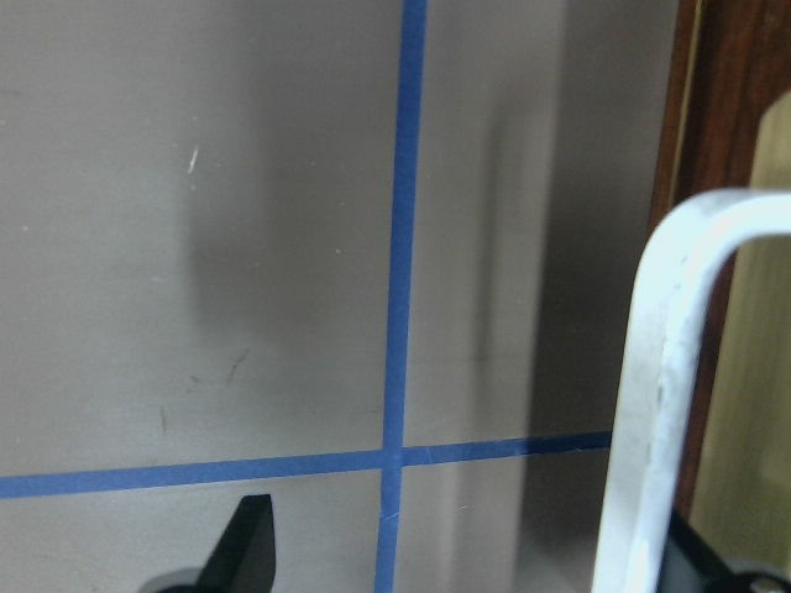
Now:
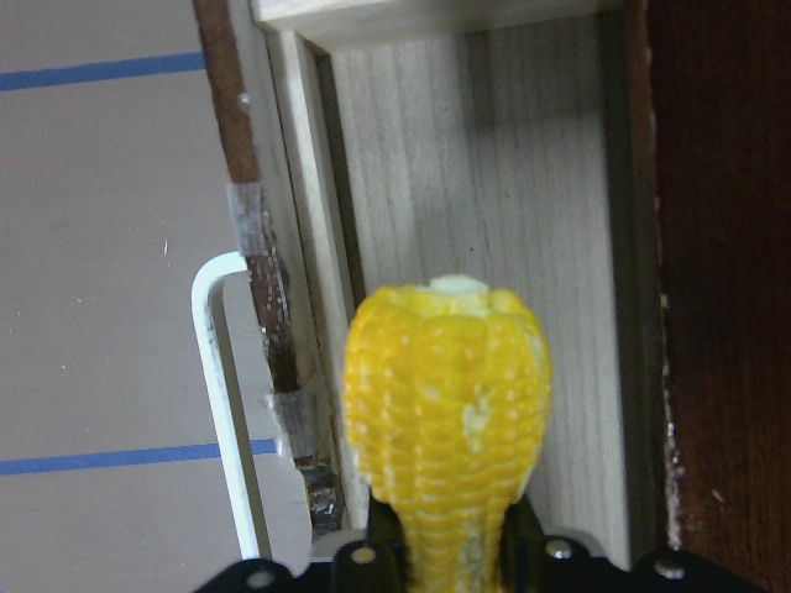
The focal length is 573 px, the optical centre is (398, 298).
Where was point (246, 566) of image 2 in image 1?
on the gripper
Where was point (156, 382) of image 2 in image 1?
[147, 369]
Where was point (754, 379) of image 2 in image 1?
out of view
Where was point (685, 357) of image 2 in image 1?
out of view
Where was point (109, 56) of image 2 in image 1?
out of view
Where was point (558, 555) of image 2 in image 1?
on the gripper
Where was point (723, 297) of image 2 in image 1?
out of view
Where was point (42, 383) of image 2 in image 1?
out of view
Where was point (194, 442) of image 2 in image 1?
[197, 459]
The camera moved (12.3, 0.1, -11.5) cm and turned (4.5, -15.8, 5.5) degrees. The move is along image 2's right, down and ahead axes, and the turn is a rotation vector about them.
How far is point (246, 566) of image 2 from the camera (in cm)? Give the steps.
Match in image 1: it moves with the camera, so can't triangulate
Depth by eye: about 10.9 cm
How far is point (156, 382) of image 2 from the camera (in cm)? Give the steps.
Match in image 1: (147, 369)
Lens distortion: small
Corrected for the turn = (147, 369) rotated by (-4.5, 15.8, -5.5) degrees = (326, 423)
Disparity in x = 326 - 156 = 170 px
Pixels from centre = 326 - 398 = -72 px
Depth = (focal length * move right - pixels from centre * move ahead) / disparity = (573 * 12.3 - (-72) * (-11.5)) / 170 = (7047.9 - 828) / 170 = 6219.9 / 170 = 36.6 cm
